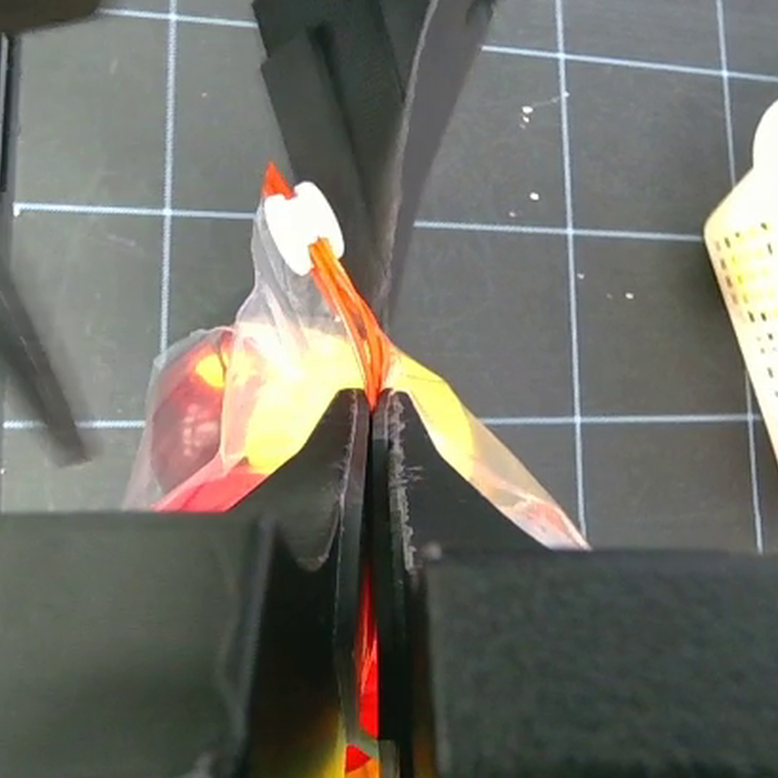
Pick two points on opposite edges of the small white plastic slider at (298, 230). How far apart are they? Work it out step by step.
True size ~ 1.2 cm
Edges: (274, 242), (333, 215)
Size in pixels = sqrt((333 - 274)**2 + (242 - 215)**2) = 65 px
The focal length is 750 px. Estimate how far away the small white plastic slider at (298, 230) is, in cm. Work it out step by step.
Depth = focal length * true size / size in pixels = 750 * 1.2 / 65 = 13.8 cm
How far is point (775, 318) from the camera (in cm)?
37.0
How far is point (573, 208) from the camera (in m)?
0.417
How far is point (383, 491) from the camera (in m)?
0.106
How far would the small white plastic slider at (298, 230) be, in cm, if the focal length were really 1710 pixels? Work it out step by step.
Depth = focal length * true size / size in pixels = 1710 * 1.2 / 65 = 31.6 cm
